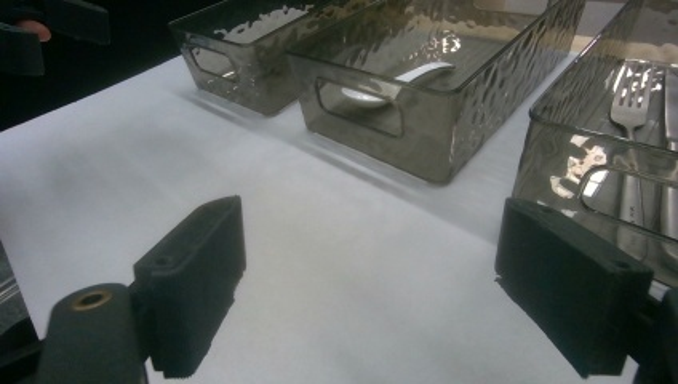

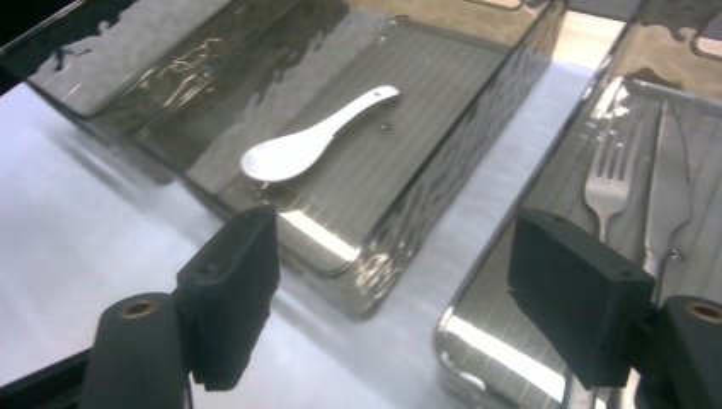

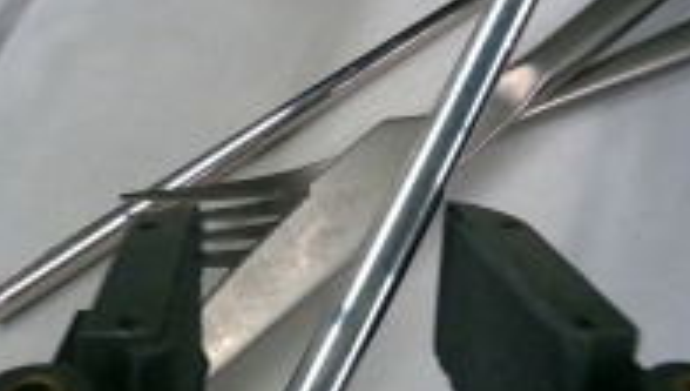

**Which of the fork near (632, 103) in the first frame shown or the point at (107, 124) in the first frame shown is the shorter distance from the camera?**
The fork near (632, 103) in the first frame shown.

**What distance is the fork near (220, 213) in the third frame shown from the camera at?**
Roughly 6.9 in.

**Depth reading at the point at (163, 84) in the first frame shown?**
Roughly 18.0 in.

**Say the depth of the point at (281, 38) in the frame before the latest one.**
Roughly 12.9 in.

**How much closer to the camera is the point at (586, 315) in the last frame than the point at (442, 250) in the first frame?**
5.5 in.

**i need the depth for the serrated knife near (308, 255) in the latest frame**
Roughly 6.2 in.

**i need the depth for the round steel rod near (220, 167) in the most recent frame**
Roughly 7.4 in.

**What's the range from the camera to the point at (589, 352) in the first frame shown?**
Roughly 2.7 in.

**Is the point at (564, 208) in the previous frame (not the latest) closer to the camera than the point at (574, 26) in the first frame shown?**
Yep.

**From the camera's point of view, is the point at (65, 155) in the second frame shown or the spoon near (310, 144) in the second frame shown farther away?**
The point at (65, 155) in the second frame shown.

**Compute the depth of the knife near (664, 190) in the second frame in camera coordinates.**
Roughly 8.8 in.

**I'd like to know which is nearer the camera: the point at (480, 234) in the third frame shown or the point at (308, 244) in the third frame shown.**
The point at (480, 234) in the third frame shown.

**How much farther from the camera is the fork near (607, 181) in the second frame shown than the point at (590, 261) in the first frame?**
6.5 in.

